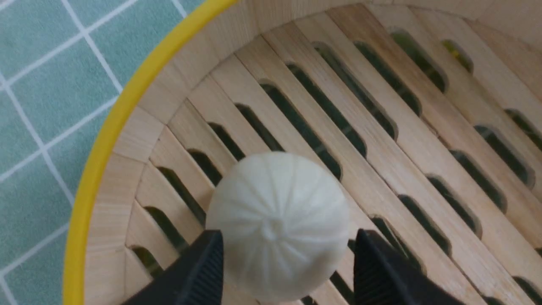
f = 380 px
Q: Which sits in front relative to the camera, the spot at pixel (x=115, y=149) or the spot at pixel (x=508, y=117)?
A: The spot at pixel (x=115, y=149)
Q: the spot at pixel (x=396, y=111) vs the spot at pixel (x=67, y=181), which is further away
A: The spot at pixel (x=67, y=181)
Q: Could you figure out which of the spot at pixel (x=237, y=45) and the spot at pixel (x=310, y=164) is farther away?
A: The spot at pixel (x=237, y=45)
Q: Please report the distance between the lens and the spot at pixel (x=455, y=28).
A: Approx. 16.4 cm
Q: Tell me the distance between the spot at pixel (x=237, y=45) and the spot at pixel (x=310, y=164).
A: Approx. 6.3 cm
